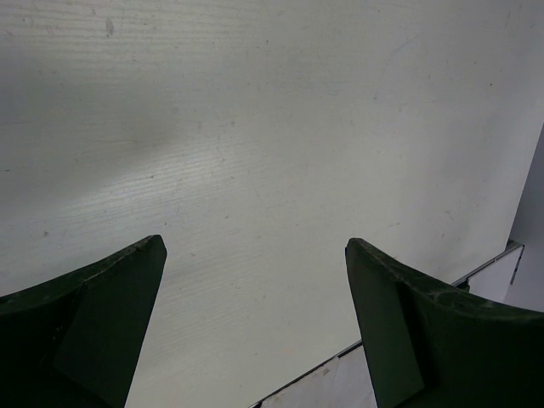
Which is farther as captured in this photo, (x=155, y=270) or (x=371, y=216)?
(x=371, y=216)

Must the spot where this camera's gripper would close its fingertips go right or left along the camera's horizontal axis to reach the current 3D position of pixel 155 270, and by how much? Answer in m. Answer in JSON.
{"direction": "left", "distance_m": 0.041}

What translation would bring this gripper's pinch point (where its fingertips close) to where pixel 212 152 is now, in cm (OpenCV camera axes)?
(-3.1, -5.4, 7.8)

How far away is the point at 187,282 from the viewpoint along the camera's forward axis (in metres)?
0.253

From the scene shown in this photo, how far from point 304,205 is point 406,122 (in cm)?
14.1

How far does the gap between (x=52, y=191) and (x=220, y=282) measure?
0.455 ft

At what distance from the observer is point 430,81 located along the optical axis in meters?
0.330

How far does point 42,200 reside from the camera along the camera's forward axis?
182 millimetres

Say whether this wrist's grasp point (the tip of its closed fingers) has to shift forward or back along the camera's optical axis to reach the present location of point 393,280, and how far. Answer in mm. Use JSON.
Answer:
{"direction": "back", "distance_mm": 55}

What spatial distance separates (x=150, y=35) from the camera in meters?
0.184

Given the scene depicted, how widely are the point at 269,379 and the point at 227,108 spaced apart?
0.921 ft

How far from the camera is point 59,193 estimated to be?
0.609 ft

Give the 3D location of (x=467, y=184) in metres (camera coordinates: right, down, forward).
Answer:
(0.270, -0.031, 0.444)

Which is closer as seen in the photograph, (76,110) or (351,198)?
(76,110)

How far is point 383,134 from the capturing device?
31.9cm

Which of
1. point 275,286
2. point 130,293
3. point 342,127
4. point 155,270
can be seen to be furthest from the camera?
point 275,286

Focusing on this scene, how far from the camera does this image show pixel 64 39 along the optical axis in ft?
0.539

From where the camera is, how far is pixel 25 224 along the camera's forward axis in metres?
0.182

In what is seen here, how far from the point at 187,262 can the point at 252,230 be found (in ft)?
0.188

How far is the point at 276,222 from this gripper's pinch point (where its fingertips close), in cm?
13.2

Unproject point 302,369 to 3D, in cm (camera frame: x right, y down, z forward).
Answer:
(4.2, 18.4, 37.7)

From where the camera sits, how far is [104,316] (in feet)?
0.321

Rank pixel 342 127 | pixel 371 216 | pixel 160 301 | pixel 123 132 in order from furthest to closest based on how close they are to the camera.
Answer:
1. pixel 371 216
2. pixel 342 127
3. pixel 160 301
4. pixel 123 132

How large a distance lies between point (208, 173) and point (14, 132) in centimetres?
11.0

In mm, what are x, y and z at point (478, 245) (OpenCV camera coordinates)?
(346, 62, 536)

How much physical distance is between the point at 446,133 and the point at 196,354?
35.0cm

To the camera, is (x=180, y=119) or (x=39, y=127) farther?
(x=180, y=119)
